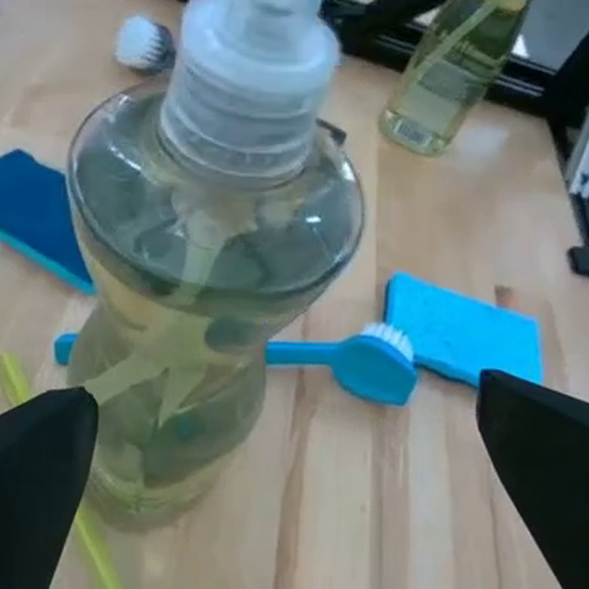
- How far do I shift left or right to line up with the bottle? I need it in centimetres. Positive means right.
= -1.4
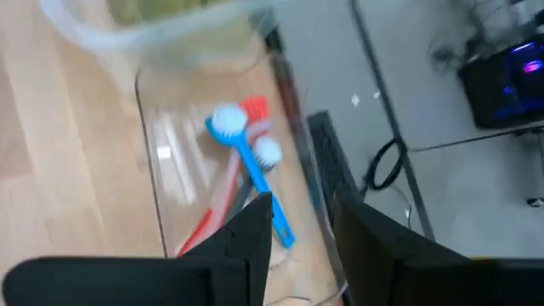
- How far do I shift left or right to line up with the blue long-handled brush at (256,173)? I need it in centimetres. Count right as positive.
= -3.1
